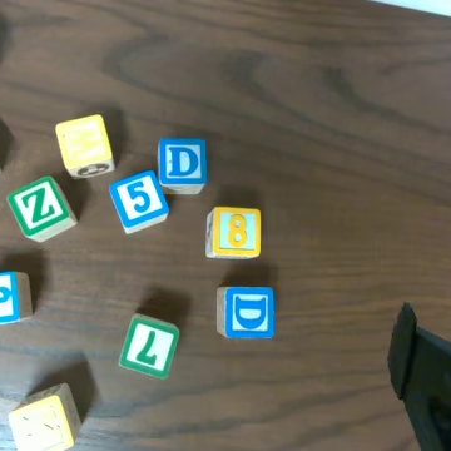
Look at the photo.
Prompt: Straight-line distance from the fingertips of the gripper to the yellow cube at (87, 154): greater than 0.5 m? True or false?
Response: false

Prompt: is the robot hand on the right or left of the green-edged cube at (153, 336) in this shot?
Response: right

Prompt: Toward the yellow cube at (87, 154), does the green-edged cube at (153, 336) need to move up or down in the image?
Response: up

